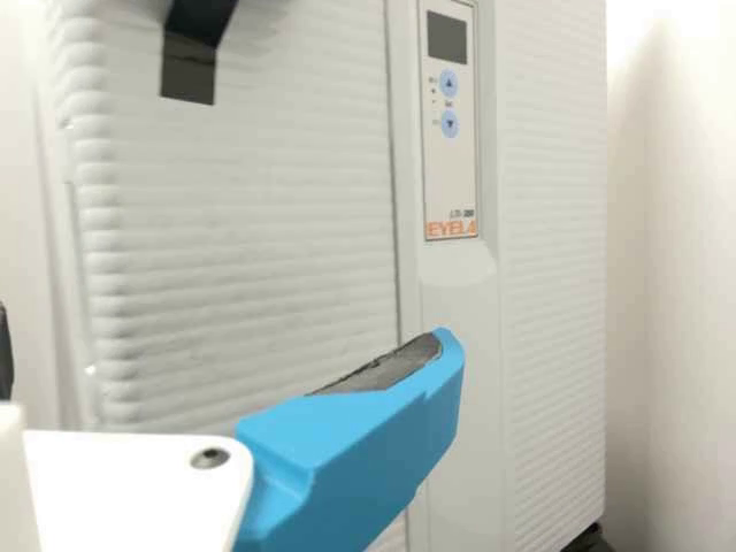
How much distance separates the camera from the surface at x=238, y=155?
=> The surface at x=238, y=155 sits about 0.110m away.
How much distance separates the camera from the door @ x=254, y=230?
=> The door @ x=254, y=230 sits about 0.114m away.
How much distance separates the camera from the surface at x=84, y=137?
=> The surface at x=84, y=137 sits about 0.096m away.
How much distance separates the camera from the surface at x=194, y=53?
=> The surface at x=194, y=53 sits about 0.104m away.
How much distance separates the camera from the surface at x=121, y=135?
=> The surface at x=121, y=135 sits about 0.098m away.
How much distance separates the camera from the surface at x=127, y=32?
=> The surface at x=127, y=32 sits about 0.097m away.
